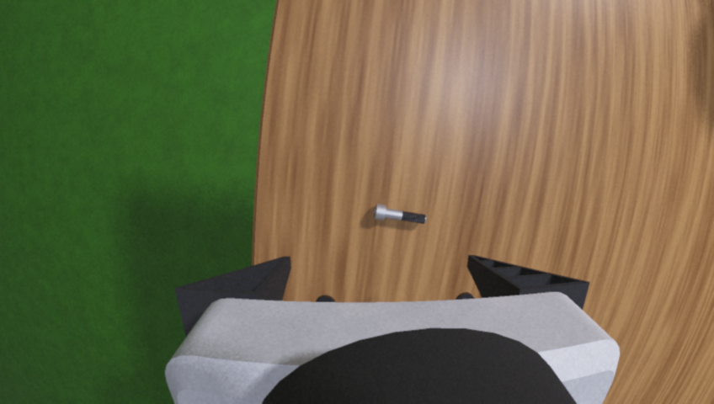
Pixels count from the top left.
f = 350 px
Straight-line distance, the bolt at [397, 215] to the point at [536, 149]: 8.1 cm.
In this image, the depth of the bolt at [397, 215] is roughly 16.4 cm.
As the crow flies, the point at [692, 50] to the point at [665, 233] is 13.2 cm.
